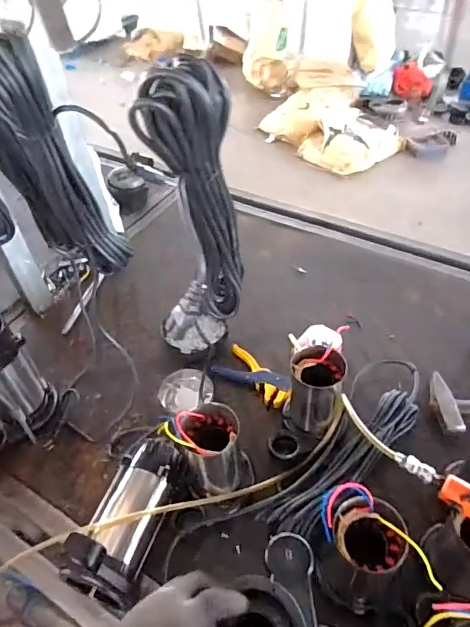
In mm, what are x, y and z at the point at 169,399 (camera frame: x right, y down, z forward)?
(-134, 176, 962)

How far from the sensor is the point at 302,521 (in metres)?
0.73

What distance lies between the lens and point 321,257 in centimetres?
123.0

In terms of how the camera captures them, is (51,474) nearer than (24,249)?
Yes

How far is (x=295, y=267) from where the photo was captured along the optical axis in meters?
1.22

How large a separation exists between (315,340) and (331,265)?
1.222 feet

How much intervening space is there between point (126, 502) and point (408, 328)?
27.87 inches

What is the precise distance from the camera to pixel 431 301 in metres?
1.10

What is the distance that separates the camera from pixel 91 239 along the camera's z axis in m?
0.69

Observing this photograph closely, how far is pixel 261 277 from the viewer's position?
3.963 feet

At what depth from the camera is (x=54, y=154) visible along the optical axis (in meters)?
0.58

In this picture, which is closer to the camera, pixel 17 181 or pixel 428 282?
pixel 17 181

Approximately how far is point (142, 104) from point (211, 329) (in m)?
0.69

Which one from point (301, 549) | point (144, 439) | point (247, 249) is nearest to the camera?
point (301, 549)

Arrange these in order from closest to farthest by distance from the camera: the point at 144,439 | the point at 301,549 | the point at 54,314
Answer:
the point at 301,549, the point at 144,439, the point at 54,314

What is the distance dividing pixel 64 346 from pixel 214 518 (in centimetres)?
52.9

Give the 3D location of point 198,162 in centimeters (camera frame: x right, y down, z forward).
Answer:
(-3.5, -14.5, 45.2)

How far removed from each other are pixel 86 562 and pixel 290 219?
3.351 ft

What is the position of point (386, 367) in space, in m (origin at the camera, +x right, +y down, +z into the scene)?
(0.301, 0.106, 0.934)

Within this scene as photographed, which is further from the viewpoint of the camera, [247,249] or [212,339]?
[247,249]

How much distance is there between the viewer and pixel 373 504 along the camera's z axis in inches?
24.63

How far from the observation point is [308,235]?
1.28 metres

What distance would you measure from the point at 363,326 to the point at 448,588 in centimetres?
55.8
